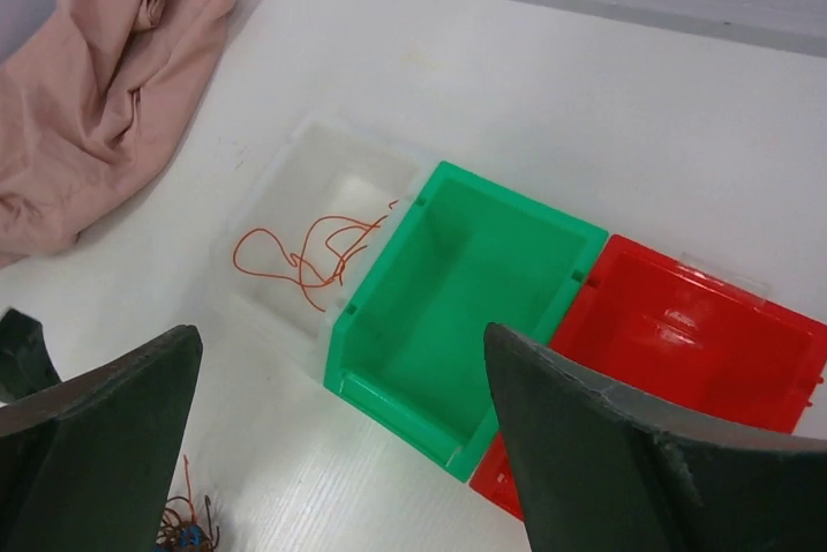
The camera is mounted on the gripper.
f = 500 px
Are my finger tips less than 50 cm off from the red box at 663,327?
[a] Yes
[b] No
[a] Yes
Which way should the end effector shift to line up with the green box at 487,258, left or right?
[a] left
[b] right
[b] right
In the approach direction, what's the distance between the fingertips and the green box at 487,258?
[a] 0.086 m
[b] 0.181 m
[b] 0.181 m
